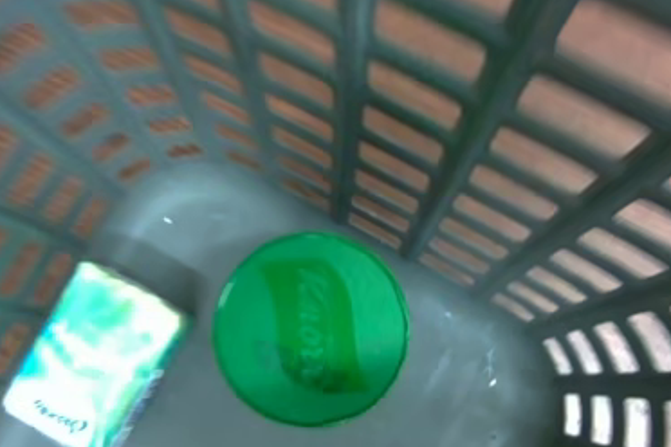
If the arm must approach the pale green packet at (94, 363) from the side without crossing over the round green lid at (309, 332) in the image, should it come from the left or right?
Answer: left
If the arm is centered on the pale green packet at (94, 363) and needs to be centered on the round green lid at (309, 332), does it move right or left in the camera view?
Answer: right
